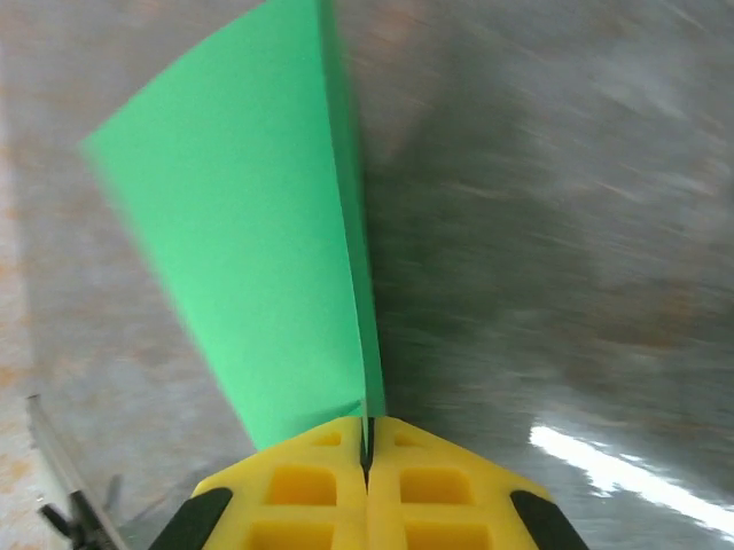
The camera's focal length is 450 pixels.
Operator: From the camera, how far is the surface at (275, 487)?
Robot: 7.0 cm
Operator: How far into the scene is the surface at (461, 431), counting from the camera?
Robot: 12.3 cm
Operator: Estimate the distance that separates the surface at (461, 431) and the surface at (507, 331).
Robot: 3.3 cm
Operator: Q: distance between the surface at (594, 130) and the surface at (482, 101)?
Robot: 2.7 cm
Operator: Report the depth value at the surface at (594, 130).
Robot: 9.1 cm
